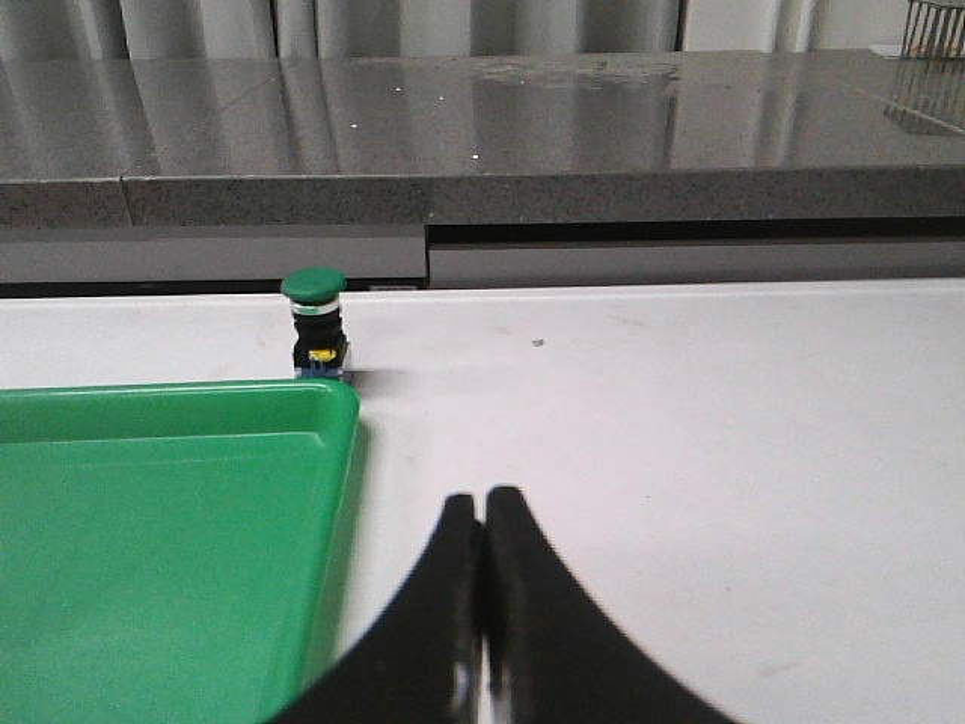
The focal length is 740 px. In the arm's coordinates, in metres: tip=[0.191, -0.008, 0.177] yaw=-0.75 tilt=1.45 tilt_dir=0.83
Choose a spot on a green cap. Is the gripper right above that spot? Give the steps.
Green cap: pixel (317, 285)
Going straight down, the gripper lands: below the image
Gap right in the image ~ -0.102 m
Gap up in the image ~ 0.310 m
Image right, in the arm's axes = (cos(yaw), sin(yaw)) = (cos(-0.75), sin(-0.75)) = (0.732, -0.682)
Image up, in the arm's axes = (-sin(yaw), cos(yaw)) = (0.682, 0.732)
Move = gap right * image right + gap up * image up = -0.102 * (0.732, -0.682) + 0.310 * (0.682, 0.732) = (0.137, 0.296) m
Target = tip + move = (0.191, -0.008) + (0.137, 0.296) = (0.328, 0.288) m
Distance to move = sqrt(0.137**2 + 0.296**2) = 0.326 m
Lined up (within 0.02 m)? 0.326 >= 0.02, so no
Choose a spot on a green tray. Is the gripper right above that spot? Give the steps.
Green tray: pixel (172, 516)
Going straight down, the gripper lands: below the image
Gap right in the image ~ -0.161 m
Gap up in the image ~ 0.199 m
Image right, in the arm's axes = (cos(yaw), sin(yaw)) = (cos(-0.75), sin(-0.75)) = (0.732, -0.682)
Image up, in the arm's axes = (-sin(yaw), cos(yaw)) = (0.682, 0.732)
Move = gap right * image right + gap up * image up = -0.161 * (0.732, -0.682) + 0.199 * (0.682, 0.732) = (0.018, 0.255) m
Target = tip + move = (0.191, -0.008) + (0.018, 0.255) = (0.209, 0.247) m
Distance to move = sqrt(0.018**2 + 0.255**2) = 0.256 m
Lined up (within 0.02 m)? 0.256 >= 0.02, so no
